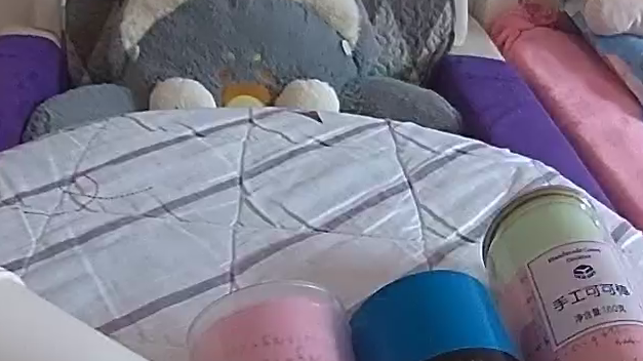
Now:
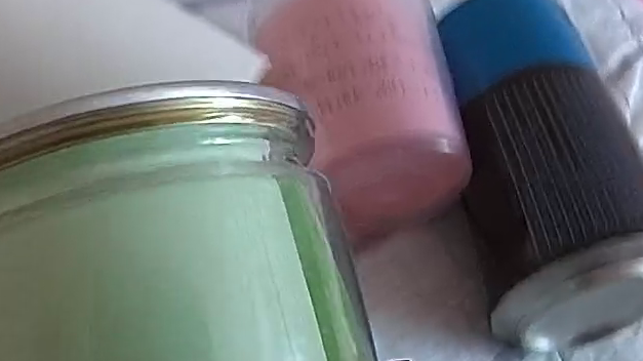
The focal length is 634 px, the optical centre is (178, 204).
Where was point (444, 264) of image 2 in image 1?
out of view
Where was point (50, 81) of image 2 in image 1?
out of view
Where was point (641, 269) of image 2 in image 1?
out of view
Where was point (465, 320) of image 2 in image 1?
out of view
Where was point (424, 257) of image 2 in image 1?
out of view
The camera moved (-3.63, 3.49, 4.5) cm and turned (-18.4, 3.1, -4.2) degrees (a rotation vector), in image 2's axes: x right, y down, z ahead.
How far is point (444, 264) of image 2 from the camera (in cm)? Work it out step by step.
Match in image 1: out of view, so can't triangulate
Estimated depth ~ 19.5 cm
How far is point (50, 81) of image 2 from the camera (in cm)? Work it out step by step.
Match in image 1: out of view, so can't triangulate
Estimated depth ~ 16.8 cm
